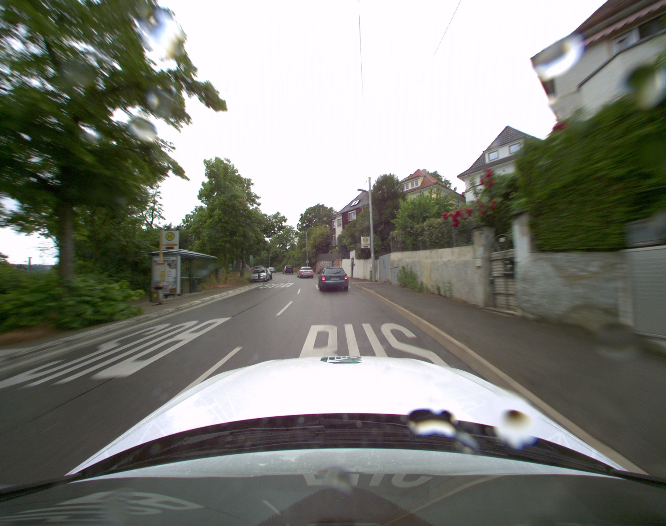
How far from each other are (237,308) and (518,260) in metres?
9.02

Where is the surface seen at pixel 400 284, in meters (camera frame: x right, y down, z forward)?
(3.72, 1.36, 14.85)

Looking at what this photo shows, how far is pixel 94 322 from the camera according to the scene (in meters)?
7.36

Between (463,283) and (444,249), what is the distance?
1.89 metres

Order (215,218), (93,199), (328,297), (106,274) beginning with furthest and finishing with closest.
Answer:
(215,218)
(106,274)
(328,297)
(93,199)

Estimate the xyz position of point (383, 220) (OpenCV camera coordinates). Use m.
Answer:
(3.66, -3.24, 20.05)

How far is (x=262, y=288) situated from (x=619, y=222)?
670 inches

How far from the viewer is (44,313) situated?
21.9ft

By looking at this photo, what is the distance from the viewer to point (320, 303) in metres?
9.95

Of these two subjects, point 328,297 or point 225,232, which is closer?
point 328,297

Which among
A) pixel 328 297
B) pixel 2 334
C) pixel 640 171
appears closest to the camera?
pixel 640 171

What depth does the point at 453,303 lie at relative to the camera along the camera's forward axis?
8284 millimetres

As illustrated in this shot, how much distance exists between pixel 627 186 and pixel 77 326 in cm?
1245

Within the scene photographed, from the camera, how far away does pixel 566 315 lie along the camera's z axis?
477 centimetres

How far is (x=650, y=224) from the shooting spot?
3.58m

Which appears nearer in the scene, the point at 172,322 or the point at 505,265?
the point at 505,265

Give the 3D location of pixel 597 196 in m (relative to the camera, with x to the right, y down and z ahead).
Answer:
(4.50, -1.11, 4.32)

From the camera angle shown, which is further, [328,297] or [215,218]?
[215,218]

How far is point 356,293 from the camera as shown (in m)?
12.7

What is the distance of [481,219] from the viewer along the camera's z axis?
26.8 feet

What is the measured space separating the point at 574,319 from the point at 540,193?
2.62 meters

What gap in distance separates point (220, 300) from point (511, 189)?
1339cm

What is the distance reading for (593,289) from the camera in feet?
14.2
